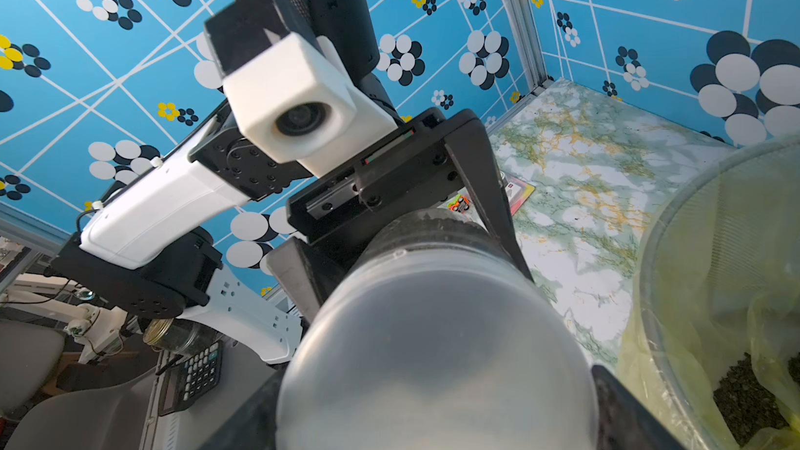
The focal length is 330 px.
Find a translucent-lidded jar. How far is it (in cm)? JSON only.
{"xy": [453, 321], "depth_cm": 7.7}
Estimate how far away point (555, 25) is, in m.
0.72
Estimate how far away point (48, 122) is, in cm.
55.8
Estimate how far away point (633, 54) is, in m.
0.59
